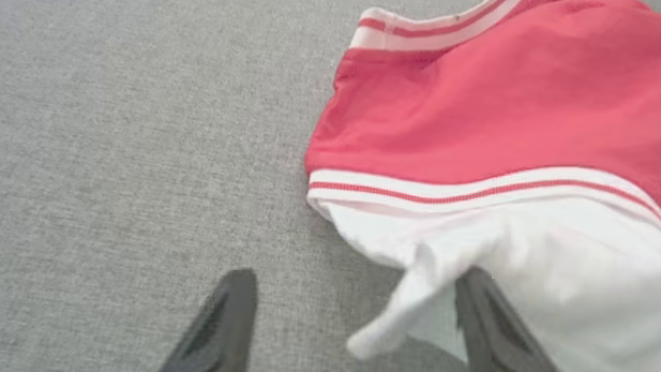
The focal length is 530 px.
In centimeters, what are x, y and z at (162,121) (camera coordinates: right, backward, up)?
(-6.5, -20.8, 2.4)

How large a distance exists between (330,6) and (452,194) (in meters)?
0.17

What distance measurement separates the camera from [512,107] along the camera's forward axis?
0.22m

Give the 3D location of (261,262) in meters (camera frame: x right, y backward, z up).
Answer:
(-0.022, -0.169, -0.025)

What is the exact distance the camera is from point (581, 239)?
150 mm

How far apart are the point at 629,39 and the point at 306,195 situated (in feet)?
0.56

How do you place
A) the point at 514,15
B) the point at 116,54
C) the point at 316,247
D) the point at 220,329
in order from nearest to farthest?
the point at 220,329, the point at 316,247, the point at 116,54, the point at 514,15

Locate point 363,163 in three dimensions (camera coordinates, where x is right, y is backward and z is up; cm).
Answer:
(1.2, -18.9, 0.8)

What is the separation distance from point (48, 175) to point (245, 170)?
66 millimetres

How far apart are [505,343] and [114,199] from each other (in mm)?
140

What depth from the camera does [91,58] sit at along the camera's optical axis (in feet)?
0.76

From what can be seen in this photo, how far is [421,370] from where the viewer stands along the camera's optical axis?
0.15 metres

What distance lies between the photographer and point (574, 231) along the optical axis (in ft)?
0.50

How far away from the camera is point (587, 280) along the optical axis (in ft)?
0.47

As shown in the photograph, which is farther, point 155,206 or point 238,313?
point 155,206

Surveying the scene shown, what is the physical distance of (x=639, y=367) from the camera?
147mm

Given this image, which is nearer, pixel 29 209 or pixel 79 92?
pixel 29 209

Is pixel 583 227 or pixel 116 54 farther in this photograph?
pixel 116 54

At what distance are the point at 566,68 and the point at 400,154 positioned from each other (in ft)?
0.30

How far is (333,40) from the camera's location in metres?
0.27

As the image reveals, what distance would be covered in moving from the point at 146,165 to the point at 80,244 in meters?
0.04

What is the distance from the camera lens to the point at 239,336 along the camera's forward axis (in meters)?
0.09

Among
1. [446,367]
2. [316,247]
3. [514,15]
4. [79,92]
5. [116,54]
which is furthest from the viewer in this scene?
[514,15]
